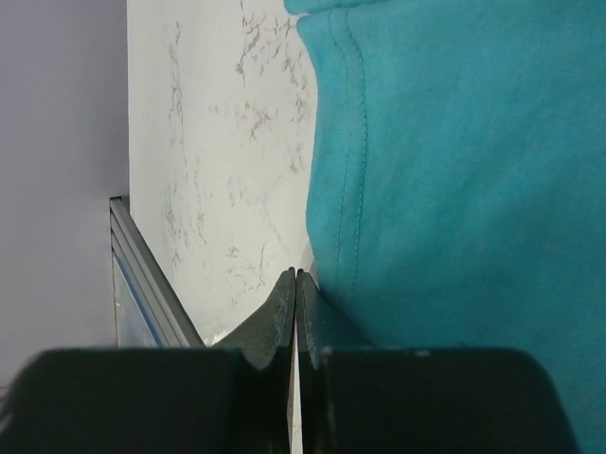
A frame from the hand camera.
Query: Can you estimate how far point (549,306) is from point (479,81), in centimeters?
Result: About 5.6 centimeters, straight-line.
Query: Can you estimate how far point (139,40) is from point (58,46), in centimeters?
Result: About 10.0 centimeters, straight-line.
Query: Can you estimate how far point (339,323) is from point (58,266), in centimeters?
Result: About 45.1 centimeters, straight-line.
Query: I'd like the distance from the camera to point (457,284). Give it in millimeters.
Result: 104 millimeters.
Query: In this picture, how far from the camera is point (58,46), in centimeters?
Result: Looks like 30.1 centimeters.
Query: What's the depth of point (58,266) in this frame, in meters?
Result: The camera is 0.432 meters from point (58,266).
